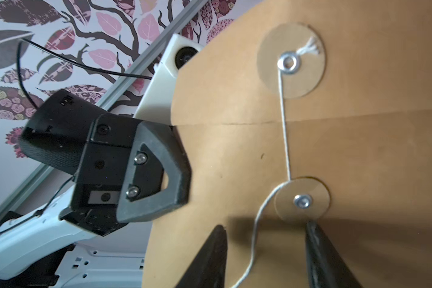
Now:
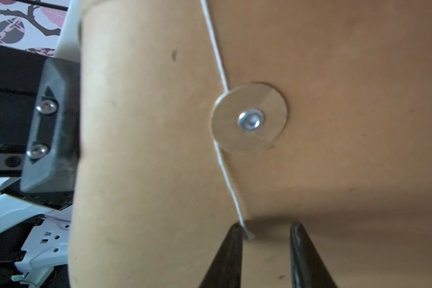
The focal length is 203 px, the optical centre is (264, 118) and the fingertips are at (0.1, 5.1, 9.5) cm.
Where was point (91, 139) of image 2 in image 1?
[199, 194]
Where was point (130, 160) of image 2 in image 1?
[220, 212]
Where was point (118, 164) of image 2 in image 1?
[211, 213]
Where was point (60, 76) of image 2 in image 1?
[158, 140]
